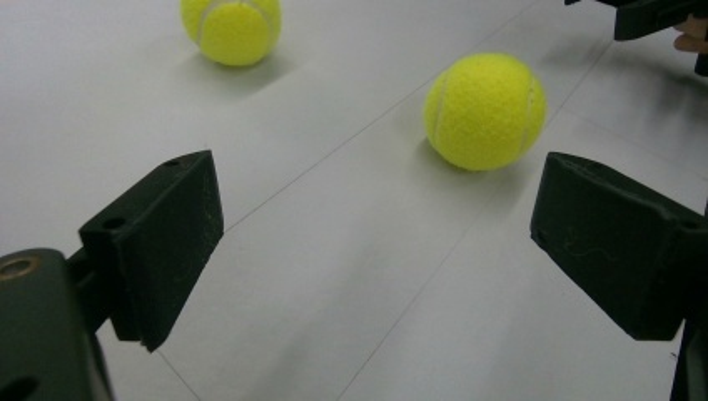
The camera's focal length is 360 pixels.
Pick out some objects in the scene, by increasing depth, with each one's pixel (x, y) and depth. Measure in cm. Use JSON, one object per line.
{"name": "yellow tennis ball", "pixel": [486, 111], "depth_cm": 18.3}
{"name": "yellow tennis ball", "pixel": [229, 32], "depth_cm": 22.9}

